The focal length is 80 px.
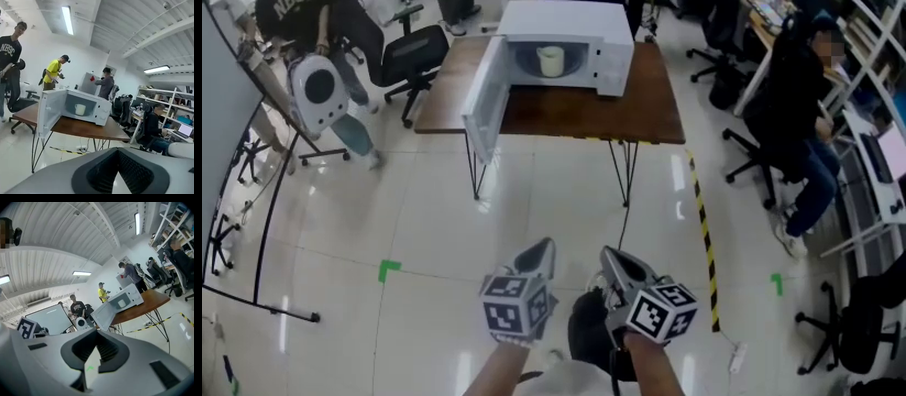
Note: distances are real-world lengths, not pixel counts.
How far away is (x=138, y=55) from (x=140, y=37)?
1.002 m

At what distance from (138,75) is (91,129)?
3879 mm

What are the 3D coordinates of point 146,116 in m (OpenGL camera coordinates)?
(0.928, -0.355, -1.305)

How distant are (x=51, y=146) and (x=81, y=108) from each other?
1018 mm

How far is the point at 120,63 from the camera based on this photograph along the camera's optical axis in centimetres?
330.4

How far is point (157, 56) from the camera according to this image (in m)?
2.189

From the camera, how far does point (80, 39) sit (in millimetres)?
3066

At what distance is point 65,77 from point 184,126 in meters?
4.071

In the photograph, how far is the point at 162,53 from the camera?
1.905 m

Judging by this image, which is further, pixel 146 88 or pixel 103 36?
pixel 146 88

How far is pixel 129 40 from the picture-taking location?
2.176m

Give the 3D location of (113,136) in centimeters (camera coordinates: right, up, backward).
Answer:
(13.4, -33.9, -63.4)

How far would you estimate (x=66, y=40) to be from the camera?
2995 millimetres

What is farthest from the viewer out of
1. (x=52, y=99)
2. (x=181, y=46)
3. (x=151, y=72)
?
(x=151, y=72)

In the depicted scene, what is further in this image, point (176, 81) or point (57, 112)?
point (176, 81)

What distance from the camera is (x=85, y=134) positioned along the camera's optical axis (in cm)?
57.2

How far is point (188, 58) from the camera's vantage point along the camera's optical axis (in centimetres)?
131.9

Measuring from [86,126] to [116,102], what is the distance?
2.771m

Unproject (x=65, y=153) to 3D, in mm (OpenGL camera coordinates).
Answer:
(-550, -867, -1109)

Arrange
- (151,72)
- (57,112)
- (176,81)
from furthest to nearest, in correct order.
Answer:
(151,72), (176,81), (57,112)

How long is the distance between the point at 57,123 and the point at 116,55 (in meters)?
3.482

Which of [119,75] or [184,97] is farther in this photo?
[119,75]

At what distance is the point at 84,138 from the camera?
1.640m
